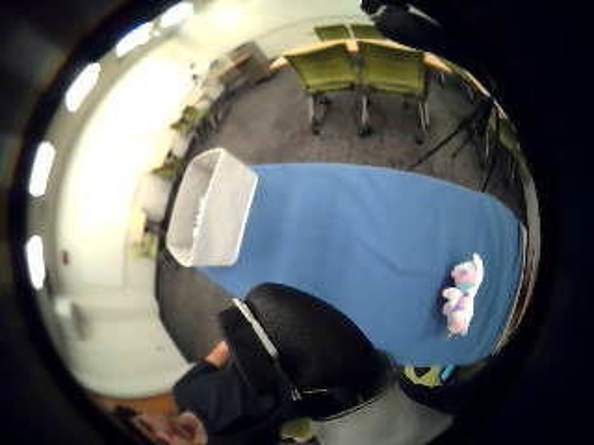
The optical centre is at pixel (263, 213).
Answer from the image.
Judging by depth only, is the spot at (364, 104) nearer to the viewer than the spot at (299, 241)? no
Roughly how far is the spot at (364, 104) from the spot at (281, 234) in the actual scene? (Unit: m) Straight line: 1.250 m.
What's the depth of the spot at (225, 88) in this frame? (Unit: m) 2.741 m or so.
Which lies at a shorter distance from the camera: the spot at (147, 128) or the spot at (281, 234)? The spot at (281, 234) sits closer.
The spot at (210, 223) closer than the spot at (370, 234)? no
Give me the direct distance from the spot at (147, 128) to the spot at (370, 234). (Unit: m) Approximately 3.191 m.
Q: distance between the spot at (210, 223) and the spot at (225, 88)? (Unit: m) Approximately 3.993 m.
